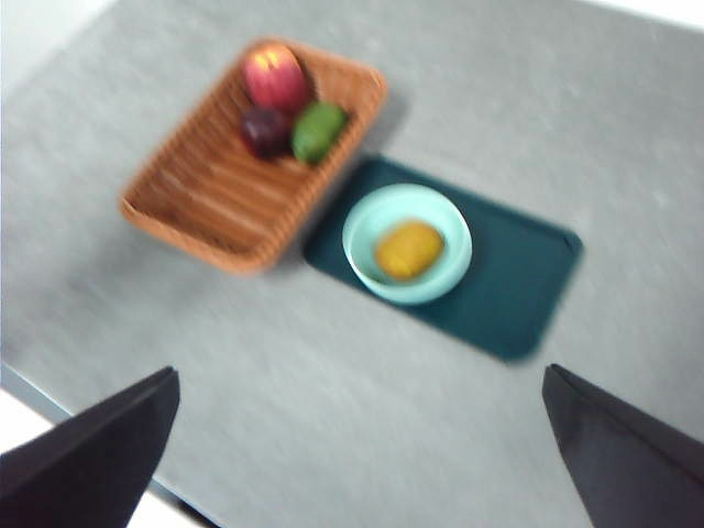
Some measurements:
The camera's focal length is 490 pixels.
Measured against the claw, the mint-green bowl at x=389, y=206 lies right.
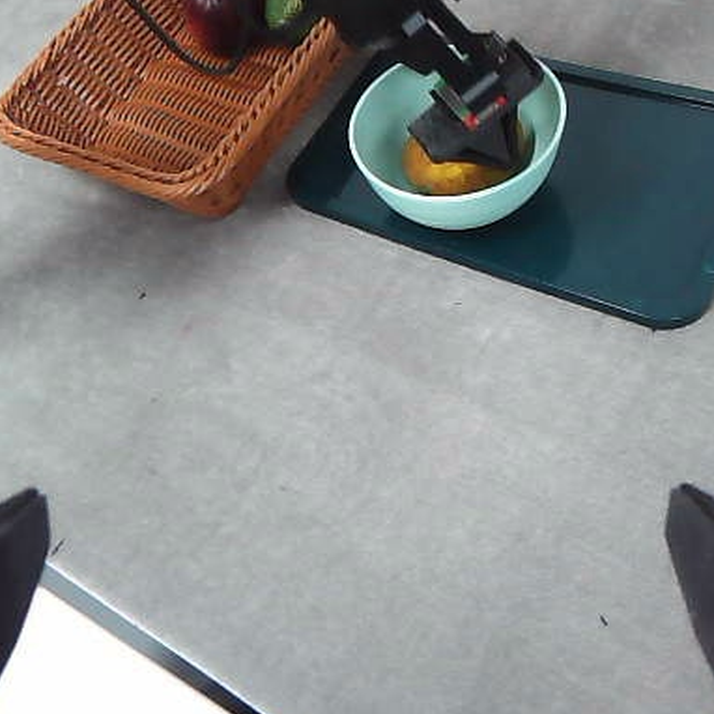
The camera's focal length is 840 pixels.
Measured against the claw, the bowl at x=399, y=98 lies right.
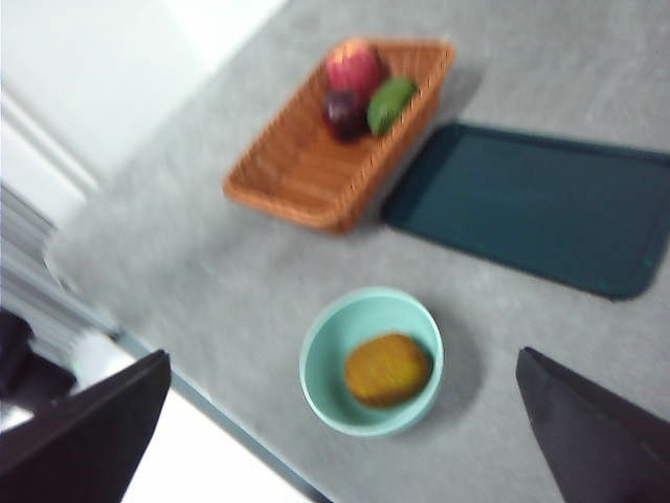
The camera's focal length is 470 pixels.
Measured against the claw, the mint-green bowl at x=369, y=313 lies right.
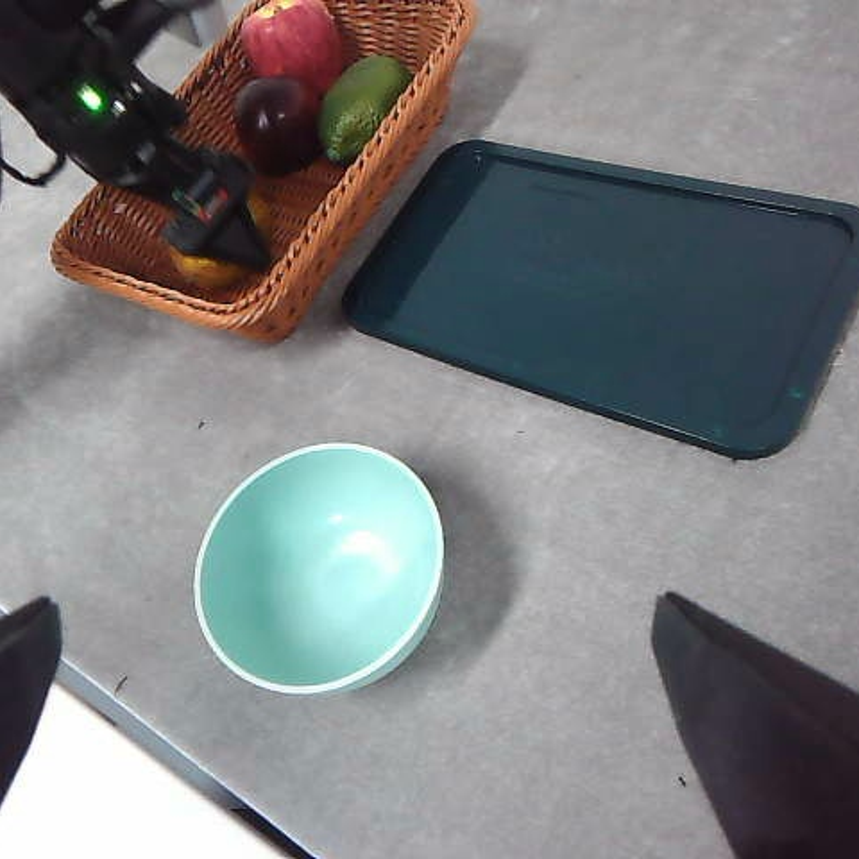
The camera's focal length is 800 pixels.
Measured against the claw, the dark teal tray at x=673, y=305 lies right.
